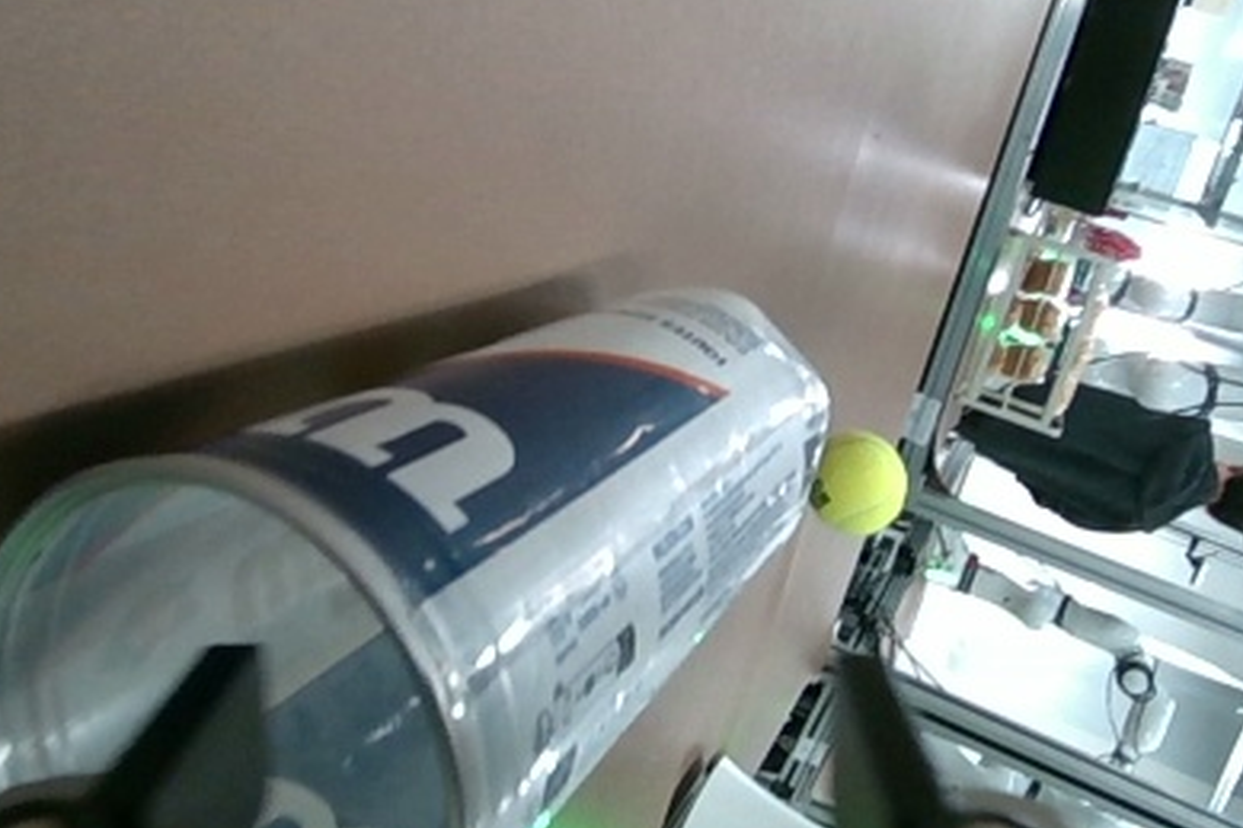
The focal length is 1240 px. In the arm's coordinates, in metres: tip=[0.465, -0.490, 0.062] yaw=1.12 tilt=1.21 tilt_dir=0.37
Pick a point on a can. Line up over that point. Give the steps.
Can: pixel (522, 519)
Going straight down, the gripper lands at: (379, 659)
Error right in the picture ~ 0.023 m
Error up in the picture ~ 0.011 m
Picture right, in the arm's axes = (cos(yaw), sin(yaw)) = (cos(1.12), sin(1.12)) = (0.436, 0.900)
Picture up, in the arm's axes = (-sin(yaw), cos(yaw)) = (-0.900, 0.436)
Move = error right * picture right + error up * picture up = 0.023 * (0.436, 0.900) + 0.011 * (-0.900, 0.436) = (0.000, 0.025) m
Target = tip + move = (0.465, -0.490) + (0.000, 0.025) = (0.465, -0.465) m
Length of the move = sqrt(0.000**2 + 0.025**2) = 0.025 m
Lined up before moving (within 0.02 m)? 0.025 >= 0.02, so no
